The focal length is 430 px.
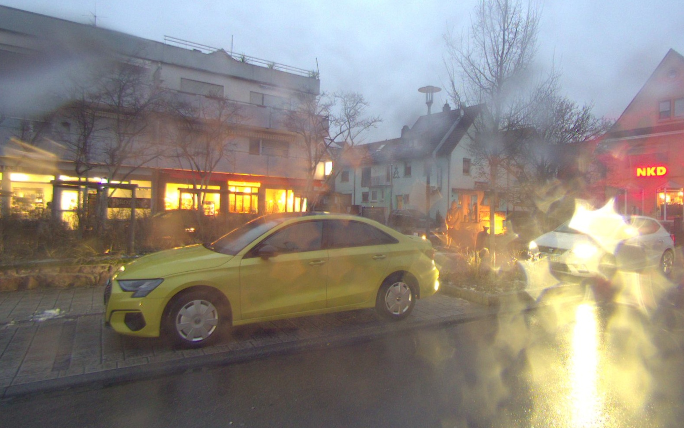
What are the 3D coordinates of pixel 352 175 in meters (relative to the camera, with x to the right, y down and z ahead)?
(1.19, -4.26, 48.62)

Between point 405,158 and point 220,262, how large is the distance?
37.0m

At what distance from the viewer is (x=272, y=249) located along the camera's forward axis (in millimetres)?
5043

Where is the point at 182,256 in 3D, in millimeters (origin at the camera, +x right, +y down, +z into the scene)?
(-1795, 462, 4952)

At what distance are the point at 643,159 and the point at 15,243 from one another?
43.7 meters

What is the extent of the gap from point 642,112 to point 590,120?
2041 cm

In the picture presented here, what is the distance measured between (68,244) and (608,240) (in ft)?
37.4

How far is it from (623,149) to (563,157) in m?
20.2

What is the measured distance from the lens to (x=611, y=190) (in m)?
33.6

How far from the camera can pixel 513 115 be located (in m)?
8.01

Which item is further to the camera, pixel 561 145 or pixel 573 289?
pixel 561 145

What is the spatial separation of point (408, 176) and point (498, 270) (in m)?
31.7

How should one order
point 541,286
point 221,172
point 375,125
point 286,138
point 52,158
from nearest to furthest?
point 541,286 → point 375,125 → point 52,158 → point 221,172 → point 286,138

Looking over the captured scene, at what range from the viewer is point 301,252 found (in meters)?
5.30

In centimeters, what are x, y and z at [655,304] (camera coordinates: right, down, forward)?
(745, 208, 987)

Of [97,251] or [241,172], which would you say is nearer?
[97,251]

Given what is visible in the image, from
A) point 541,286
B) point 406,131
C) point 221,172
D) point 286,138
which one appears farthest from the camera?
point 406,131

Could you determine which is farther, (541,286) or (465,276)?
(465,276)

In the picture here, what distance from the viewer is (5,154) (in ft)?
64.8

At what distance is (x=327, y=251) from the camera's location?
5.44 m

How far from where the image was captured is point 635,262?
31.4 feet

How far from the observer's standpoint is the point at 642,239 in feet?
31.6

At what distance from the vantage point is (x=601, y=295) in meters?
8.86
